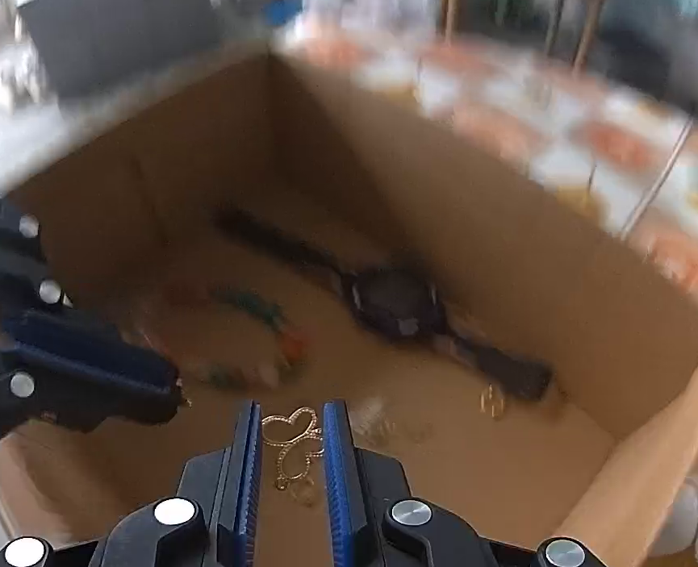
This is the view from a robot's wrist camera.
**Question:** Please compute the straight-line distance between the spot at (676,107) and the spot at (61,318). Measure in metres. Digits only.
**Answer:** 1.851

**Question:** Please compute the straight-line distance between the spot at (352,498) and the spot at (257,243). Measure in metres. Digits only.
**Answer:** 0.244

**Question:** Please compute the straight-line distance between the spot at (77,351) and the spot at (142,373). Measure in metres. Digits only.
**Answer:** 0.022

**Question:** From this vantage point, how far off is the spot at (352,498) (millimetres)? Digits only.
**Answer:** 83

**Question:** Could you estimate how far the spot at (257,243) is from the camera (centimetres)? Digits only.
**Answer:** 31.1

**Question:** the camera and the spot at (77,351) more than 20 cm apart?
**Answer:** Nope

